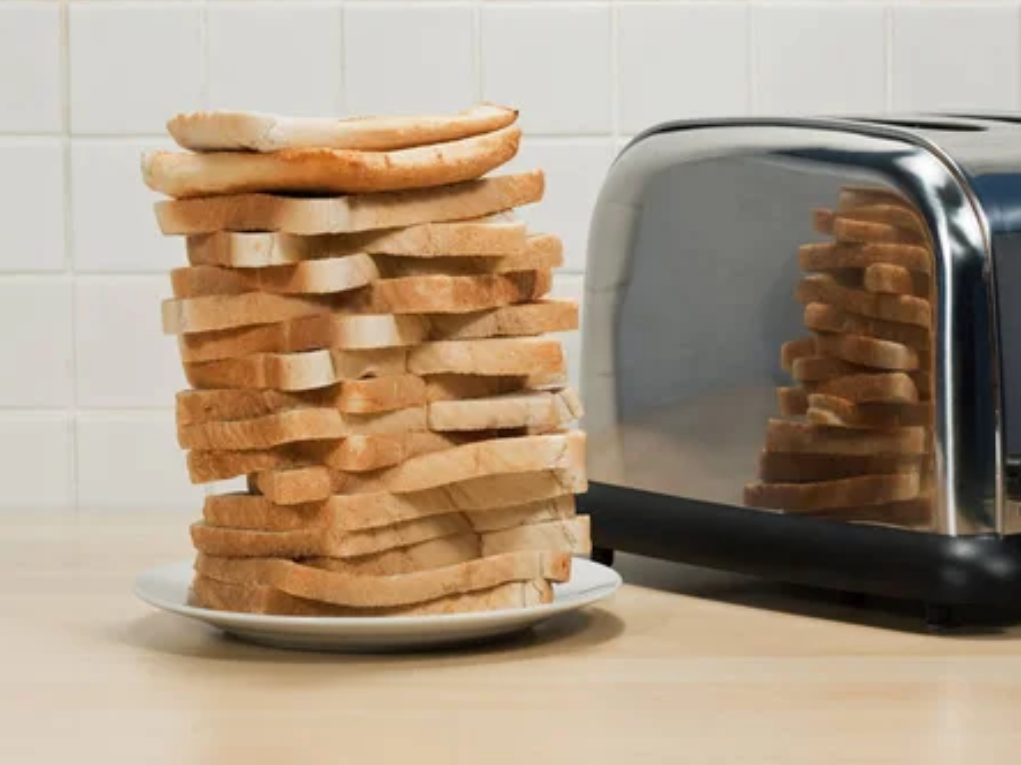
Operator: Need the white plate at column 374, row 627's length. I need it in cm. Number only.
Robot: 16.9
